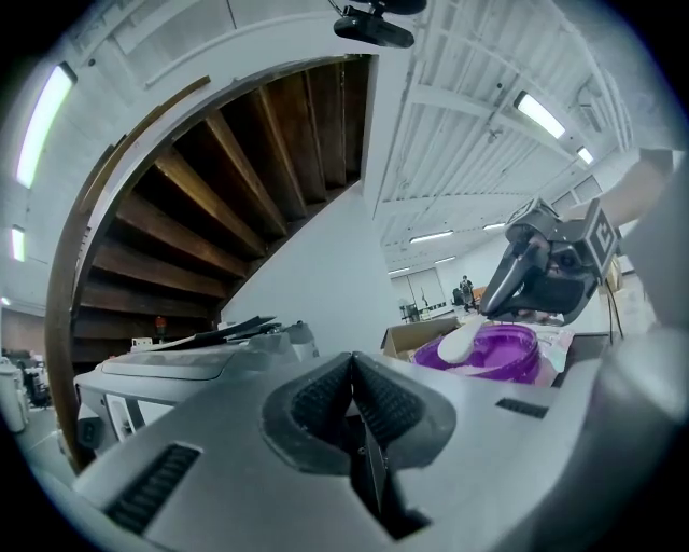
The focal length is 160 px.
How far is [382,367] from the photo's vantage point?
0.265 ft

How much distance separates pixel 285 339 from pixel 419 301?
181.61 inches

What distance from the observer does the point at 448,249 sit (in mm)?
4137

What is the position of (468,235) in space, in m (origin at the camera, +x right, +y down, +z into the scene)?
(3.286, -1.043, 3.833)

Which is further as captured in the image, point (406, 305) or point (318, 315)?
point (406, 305)

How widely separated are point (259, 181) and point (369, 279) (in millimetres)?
1245

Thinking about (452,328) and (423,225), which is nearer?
(452,328)

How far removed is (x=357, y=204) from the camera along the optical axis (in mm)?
1705

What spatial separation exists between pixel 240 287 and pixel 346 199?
139.4cm

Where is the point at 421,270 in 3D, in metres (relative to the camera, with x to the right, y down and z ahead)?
(2.143, -0.103, 4.590)

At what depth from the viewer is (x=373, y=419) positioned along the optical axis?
7.4 centimetres

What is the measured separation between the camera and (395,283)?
14.773 feet

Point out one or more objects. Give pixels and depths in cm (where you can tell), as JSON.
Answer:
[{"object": "tub", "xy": [496, 353]}, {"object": "scoop", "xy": [460, 339], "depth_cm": 17.1}]

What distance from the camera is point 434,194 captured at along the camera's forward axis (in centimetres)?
244.5

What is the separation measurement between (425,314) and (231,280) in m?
4.616

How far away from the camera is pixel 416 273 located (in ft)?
15.020

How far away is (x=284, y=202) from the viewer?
1260 mm

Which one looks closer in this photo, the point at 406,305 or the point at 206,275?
the point at 206,275
